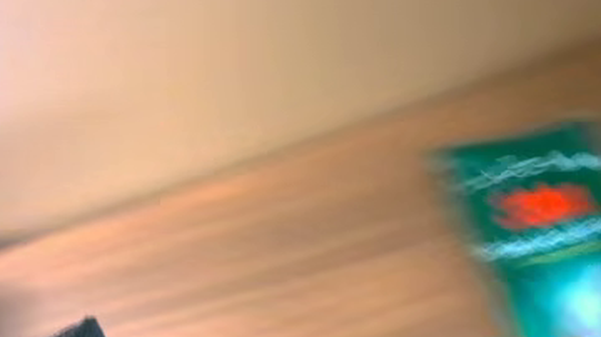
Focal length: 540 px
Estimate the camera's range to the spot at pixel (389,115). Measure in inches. 20.1 in
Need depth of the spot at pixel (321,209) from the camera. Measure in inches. 18.4 in
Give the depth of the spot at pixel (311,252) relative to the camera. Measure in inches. 17.6 in
